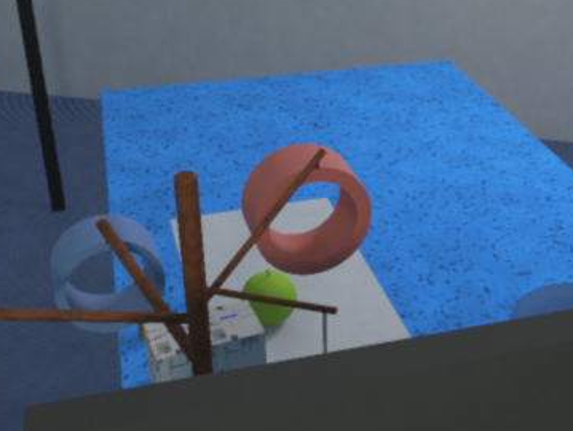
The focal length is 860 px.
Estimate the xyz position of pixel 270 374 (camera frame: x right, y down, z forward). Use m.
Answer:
(-0.006, 0.062, 0.342)

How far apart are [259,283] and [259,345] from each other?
0.398ft

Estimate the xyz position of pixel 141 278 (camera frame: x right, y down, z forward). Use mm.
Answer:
(-114, 50, 699)

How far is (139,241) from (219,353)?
0.843 feet

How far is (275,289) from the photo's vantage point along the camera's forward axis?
43.00 inches

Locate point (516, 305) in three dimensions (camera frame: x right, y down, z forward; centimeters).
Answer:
(29.9, 11.8, 111.0)

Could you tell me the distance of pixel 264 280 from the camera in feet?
3.614

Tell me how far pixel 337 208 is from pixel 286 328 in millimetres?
385

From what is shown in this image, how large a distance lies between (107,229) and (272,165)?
0.147m

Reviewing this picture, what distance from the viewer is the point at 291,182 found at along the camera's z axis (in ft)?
2.279

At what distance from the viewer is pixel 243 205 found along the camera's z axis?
739 millimetres

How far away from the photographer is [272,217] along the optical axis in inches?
25.94

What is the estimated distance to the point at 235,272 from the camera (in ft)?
4.060

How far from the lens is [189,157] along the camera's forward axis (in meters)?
1.565

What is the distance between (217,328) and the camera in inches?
39.29

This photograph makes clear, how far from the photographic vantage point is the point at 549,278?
119.6cm

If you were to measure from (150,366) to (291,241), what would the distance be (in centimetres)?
32.9

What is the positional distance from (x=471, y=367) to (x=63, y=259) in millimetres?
488
